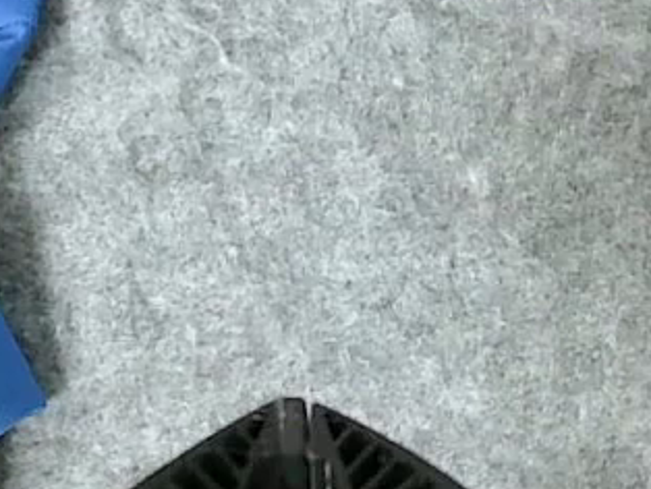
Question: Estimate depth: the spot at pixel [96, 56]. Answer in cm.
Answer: 23

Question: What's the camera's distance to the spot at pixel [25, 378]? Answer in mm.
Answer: 214

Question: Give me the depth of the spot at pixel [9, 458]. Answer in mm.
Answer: 229

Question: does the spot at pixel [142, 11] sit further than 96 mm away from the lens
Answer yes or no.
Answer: yes

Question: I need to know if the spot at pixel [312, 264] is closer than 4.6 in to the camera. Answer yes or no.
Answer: no

